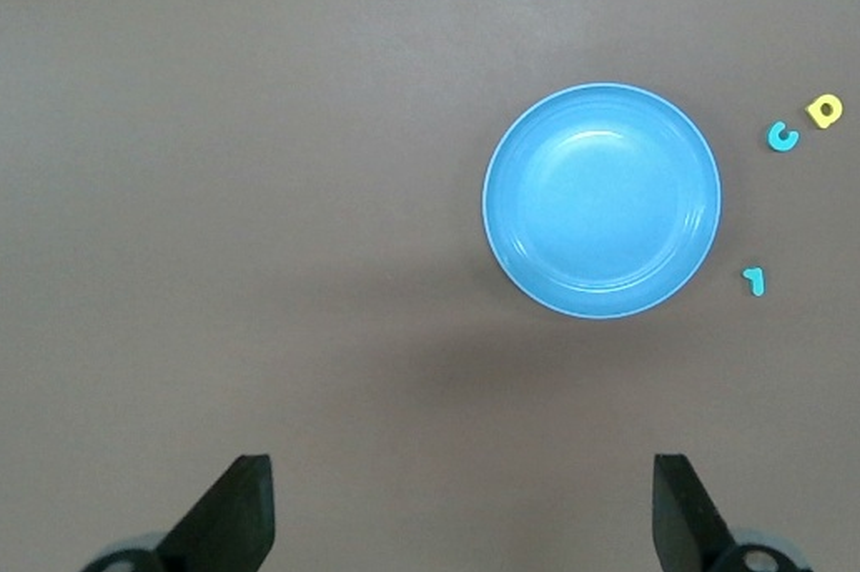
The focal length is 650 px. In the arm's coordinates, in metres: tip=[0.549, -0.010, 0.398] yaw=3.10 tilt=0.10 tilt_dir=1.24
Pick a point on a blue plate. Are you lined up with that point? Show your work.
Blue plate: pixel (602, 193)
Spot straight below the gripper: (507, 213)
Gap right in the image: about 0.082 m
Gap up in the image: about 0.014 m
Image right, in the arm's axes = (cos(yaw), sin(yaw)) = (cos(3.10), sin(3.10)) = (-0.999, 0.042)
Image up, in the arm's axes = (-sin(yaw), cos(yaw)) = (-0.042, -0.999)
Move = gap right * image right + gap up * image up = 0.082 * (-0.999, 0.042) + 0.014 * (-0.042, -0.999) = (-0.083, -0.011) m
New position = tip + move = (0.549, -0.010) + (-0.083, -0.011) = (0.466, -0.021) m
Length of the move = sqrt((-0.083)^2 + (-0.011)^2) = 0.084 m
Lined up (within 0.02 m)? 0.084 >= 0.02, so no
